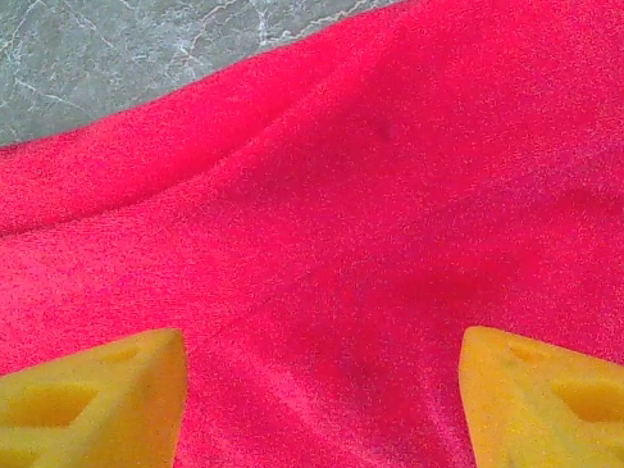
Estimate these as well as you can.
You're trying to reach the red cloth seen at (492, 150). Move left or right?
Right.
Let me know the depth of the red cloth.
About 0.126 metres.
